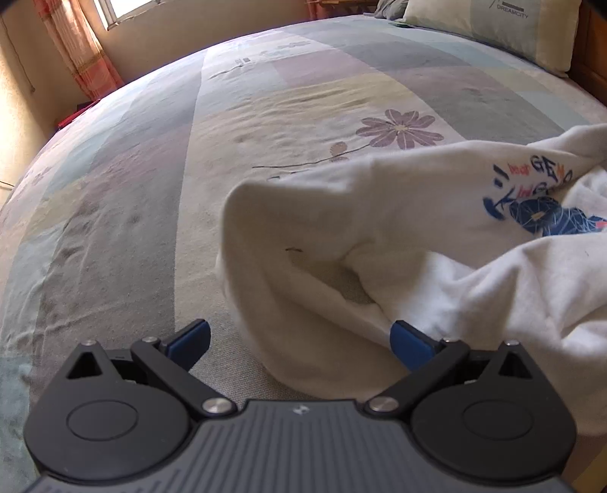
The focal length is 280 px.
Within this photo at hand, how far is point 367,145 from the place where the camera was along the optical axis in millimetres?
294

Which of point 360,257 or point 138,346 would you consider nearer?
point 138,346

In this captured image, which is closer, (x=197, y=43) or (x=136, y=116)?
(x=136, y=116)

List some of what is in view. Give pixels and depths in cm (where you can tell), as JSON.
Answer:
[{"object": "white shirt", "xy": [379, 212], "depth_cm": 17.4}, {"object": "curtain", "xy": [80, 49]}, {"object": "bed", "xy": [152, 171], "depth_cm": 34.2}]

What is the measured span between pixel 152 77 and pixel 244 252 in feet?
3.749

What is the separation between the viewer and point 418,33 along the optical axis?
0.643 metres

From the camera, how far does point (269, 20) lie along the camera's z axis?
160.5 cm

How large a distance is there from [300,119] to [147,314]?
0.985 feet

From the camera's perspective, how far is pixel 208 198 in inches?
10.99

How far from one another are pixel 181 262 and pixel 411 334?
20.0cm

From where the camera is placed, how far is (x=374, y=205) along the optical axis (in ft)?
0.568

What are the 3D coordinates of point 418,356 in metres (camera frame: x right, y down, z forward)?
(0.049, 0.042, 0.105)

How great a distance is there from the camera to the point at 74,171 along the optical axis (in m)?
0.447

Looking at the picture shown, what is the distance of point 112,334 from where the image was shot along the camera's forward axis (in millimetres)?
205

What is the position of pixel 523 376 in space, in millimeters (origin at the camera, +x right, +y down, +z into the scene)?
(73, 40, 65)

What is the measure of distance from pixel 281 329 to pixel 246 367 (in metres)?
0.041

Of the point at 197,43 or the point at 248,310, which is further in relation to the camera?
the point at 197,43

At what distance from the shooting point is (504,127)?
284 mm
